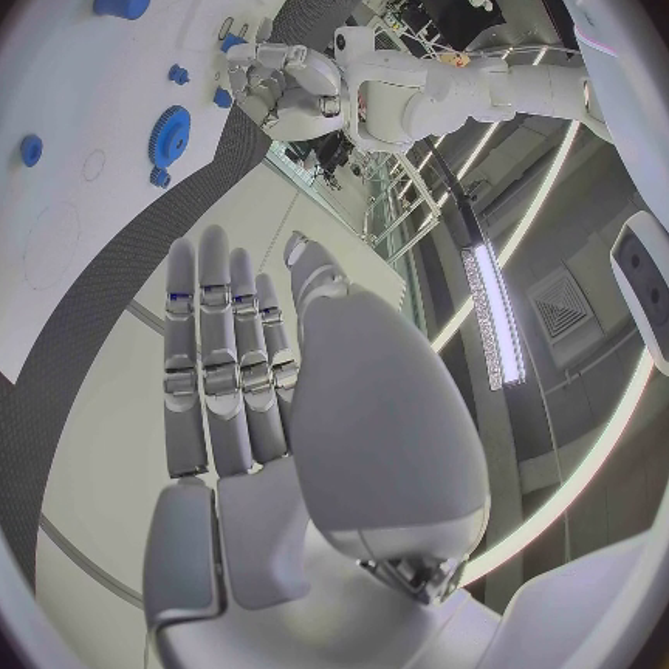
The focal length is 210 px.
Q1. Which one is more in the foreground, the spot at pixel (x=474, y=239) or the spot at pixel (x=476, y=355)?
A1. That would be the spot at pixel (x=474, y=239).

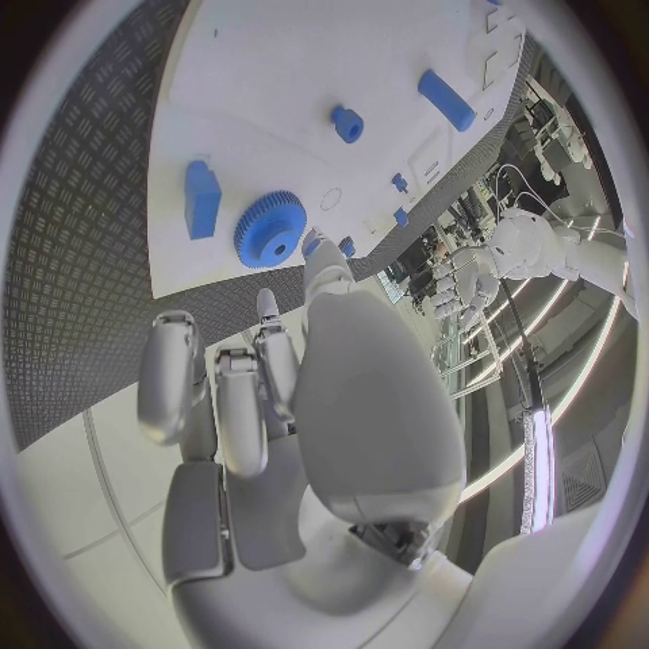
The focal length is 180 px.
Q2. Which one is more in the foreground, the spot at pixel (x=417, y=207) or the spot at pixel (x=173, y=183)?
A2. That would be the spot at pixel (x=173, y=183).

